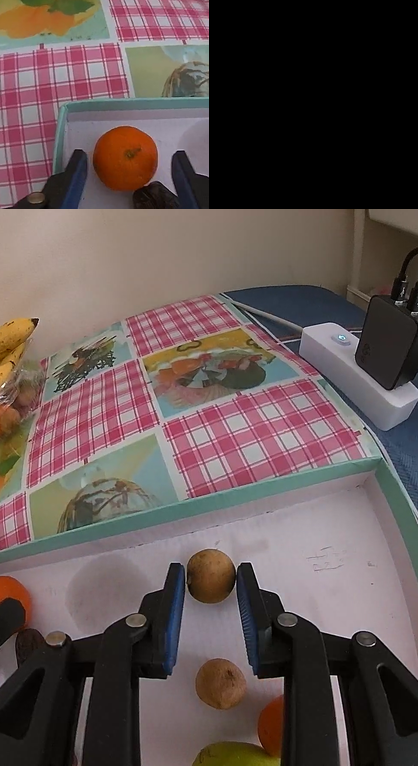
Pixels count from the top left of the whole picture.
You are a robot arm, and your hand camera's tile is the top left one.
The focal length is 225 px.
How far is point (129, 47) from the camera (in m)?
0.182
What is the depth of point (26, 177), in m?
0.131
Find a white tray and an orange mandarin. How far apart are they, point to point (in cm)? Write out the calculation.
White tray: pixel (196, 102), depth ~ 15.4 cm
Orange mandarin: pixel (125, 162), depth ~ 11.8 cm
Difference in the image plane ~ 5.9 cm
Depth difference = 15.4 - 11.8 = 3.6 cm
Straight-line distance = sqrt(difference in the image plane**2 + depth difference**2) = sqrt(5.9**2 + 3.6**2) = 6.9 cm
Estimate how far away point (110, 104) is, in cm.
13.6
